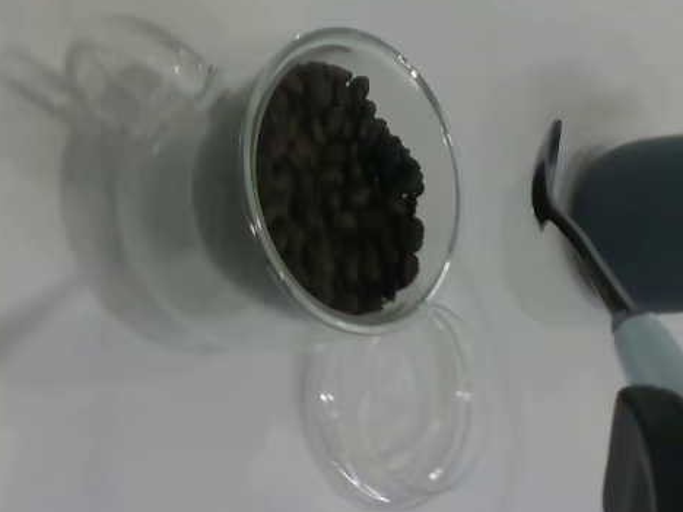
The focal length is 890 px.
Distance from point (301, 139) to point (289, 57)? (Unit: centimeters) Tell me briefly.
Straight line: 2.3 centimeters.
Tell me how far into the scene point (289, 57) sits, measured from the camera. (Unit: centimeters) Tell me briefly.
About 24.5 centimeters.
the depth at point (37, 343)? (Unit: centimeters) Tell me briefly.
Maybe 27.6 centimeters.
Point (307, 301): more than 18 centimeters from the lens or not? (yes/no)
yes
